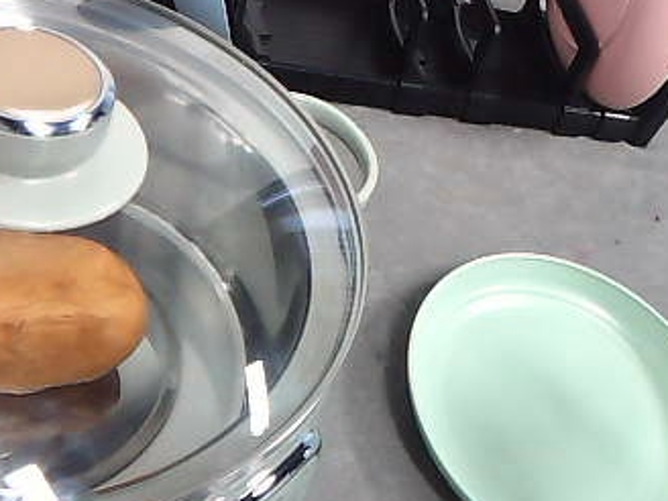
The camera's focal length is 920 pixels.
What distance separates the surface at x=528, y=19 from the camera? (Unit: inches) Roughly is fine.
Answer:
29 inches
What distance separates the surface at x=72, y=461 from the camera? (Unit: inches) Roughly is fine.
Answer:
15 inches
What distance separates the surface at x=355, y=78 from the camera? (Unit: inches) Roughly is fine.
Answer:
25 inches
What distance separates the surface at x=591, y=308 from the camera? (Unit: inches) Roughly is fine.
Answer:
23 inches
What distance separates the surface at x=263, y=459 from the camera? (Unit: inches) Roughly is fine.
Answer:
12 inches
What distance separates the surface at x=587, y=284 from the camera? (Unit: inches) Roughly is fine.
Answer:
23 inches
